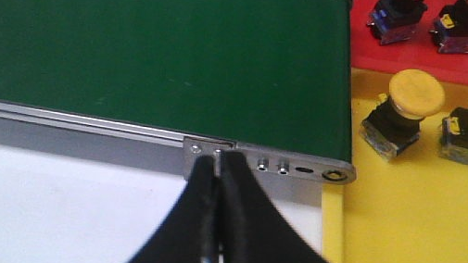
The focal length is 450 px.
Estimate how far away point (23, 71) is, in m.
0.320
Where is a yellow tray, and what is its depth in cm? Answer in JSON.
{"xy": [421, 226], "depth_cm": 33.5}
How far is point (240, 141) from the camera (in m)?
0.297
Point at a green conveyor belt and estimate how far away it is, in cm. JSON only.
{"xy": [161, 48], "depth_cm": 33.8}
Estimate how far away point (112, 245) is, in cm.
32.2
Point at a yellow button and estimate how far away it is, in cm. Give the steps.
Location: (417, 93)
Edge pixels: (390, 93), (444, 93)
Span in the image = 444 - 390 = 54 px
True span ≈ 3.6 cm
Distance = focal length * true span / span in the image = 450 * 3.6 / 54 = 30.0 cm
